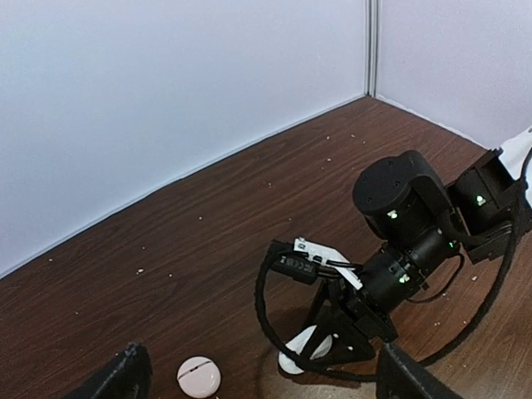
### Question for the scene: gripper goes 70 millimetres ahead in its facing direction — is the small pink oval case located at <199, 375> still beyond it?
yep

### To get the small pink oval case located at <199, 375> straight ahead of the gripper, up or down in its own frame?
down

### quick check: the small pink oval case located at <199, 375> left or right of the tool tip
left

